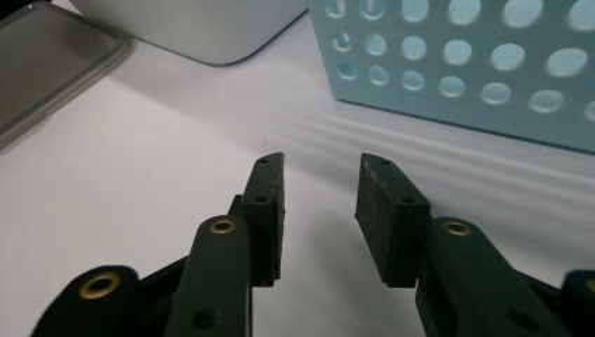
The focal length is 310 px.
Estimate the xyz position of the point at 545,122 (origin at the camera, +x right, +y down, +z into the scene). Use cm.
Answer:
(8.8, -1.6, 10.7)

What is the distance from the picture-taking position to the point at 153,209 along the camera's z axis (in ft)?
0.493

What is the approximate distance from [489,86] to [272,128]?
0.098 meters

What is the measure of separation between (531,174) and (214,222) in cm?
11.3

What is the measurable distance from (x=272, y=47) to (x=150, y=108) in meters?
0.093

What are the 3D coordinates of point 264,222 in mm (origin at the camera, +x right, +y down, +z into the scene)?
(-8, 13, 72)

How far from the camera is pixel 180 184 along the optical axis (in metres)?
0.156

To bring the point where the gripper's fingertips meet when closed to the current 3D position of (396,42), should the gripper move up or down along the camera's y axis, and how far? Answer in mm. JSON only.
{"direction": "up", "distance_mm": 53}

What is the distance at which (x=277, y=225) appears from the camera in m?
0.076

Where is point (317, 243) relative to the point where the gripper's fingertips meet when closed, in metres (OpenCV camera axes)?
(-0.001, 0.022, 0.005)

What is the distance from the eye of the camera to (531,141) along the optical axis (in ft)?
0.389

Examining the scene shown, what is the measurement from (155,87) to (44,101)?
3.92 inches

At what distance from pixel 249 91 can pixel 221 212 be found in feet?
0.275

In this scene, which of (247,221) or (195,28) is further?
(195,28)

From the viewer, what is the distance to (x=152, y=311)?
0.200 ft

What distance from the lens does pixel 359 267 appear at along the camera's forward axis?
10.9 centimetres

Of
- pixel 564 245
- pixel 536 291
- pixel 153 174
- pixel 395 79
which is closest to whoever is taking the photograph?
pixel 536 291

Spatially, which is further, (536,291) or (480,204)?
(480,204)

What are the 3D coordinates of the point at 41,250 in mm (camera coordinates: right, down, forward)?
(-131, 42, 155)

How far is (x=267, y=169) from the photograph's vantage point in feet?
0.296

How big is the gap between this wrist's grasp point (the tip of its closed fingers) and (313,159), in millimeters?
32

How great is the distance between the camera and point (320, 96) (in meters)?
0.167

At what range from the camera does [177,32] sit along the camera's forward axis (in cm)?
20.4

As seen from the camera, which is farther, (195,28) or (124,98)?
(124,98)

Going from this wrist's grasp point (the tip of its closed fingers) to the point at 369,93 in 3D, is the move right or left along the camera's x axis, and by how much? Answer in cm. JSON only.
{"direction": "right", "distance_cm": 2.5}

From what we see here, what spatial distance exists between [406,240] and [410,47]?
0.245 feet

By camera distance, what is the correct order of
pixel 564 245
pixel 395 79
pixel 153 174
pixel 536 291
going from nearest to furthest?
pixel 536 291 < pixel 564 245 < pixel 395 79 < pixel 153 174
